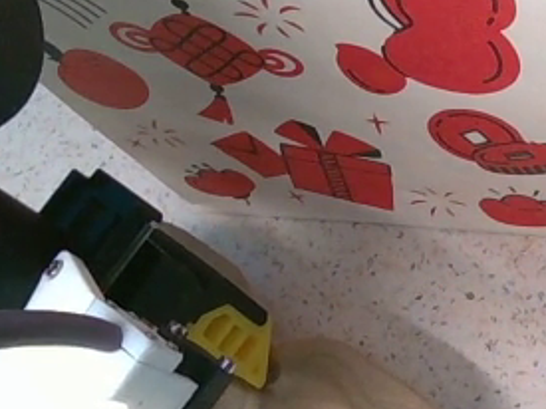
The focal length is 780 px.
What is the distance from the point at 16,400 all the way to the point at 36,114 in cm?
33.2

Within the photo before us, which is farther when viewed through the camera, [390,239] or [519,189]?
[390,239]

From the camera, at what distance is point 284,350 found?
30.7 centimetres

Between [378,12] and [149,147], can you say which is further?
[149,147]

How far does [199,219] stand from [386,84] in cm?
17.9

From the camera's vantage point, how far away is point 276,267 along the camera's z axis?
0.375 m

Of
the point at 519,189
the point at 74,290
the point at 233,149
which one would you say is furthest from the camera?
the point at 233,149

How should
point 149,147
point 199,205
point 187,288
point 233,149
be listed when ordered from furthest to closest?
point 199,205 > point 149,147 > point 233,149 > point 187,288

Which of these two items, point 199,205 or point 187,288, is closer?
point 187,288

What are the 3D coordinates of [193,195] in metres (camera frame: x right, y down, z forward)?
(-0.038, -0.004, 0.401)

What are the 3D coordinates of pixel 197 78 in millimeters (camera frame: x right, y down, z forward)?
(-25, -44, 291)

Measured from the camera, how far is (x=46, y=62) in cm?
31.4

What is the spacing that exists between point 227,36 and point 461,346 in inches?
6.00

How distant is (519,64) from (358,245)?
0.153 meters

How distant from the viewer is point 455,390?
0.305m

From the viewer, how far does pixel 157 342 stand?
0.193 m

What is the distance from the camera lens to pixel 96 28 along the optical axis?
27.9 centimetres

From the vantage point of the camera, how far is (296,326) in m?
0.355

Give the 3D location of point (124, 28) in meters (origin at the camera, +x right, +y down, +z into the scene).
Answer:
(-0.047, -0.056, 0.275)

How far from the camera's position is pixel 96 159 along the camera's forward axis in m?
0.466

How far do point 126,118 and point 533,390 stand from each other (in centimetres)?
19.8

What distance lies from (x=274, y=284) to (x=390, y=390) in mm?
110

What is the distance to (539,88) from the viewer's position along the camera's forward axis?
0.227 meters
